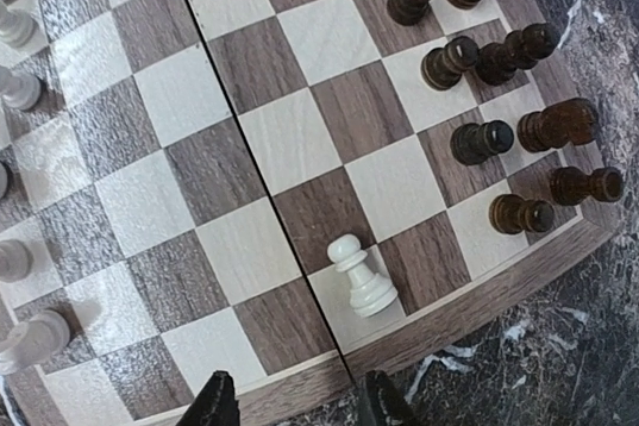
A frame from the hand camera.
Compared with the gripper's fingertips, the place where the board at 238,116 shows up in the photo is higher.
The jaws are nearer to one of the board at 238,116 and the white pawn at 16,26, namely the board.
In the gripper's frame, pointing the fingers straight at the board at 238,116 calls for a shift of 2.1 cm left and 4.7 cm up.
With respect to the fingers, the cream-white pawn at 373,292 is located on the right.
